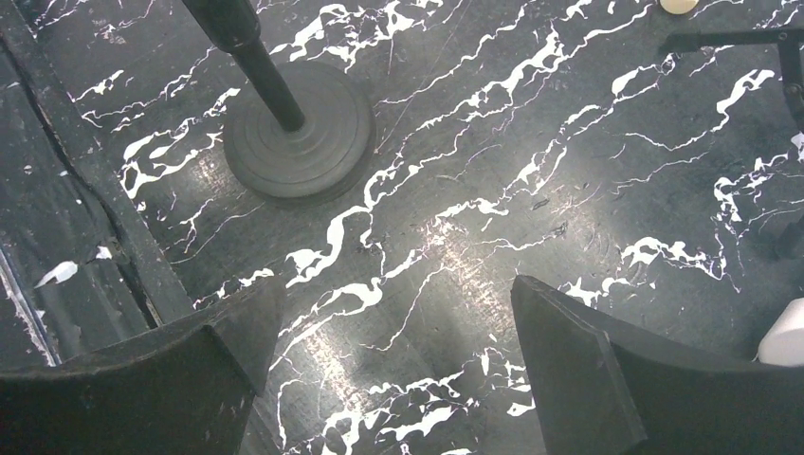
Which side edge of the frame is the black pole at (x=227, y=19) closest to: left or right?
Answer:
left
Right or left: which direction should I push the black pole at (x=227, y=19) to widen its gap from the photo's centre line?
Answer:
left
